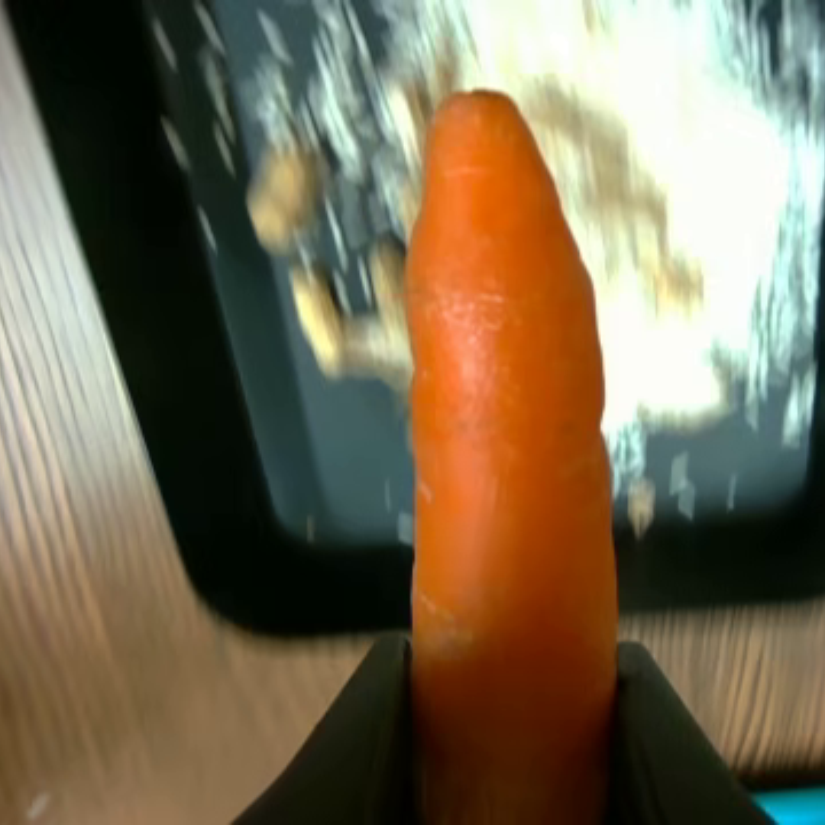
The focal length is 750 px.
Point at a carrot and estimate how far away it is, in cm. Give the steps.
Pixel: (516, 558)
Endpoints: (415, 458), (605, 456)
Apparent span = √((605 - 415)² + (458 - 456)²) = 190 px
Actual span ≈ 2.1 cm
Distance = focal length · actual span / apparent span = 750 · 2.1 / 190 = 8.3 cm
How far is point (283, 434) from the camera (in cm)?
22.4
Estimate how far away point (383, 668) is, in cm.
8.3
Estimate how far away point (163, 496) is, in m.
0.19
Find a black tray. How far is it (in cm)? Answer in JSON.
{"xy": [191, 294], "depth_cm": 20.2}
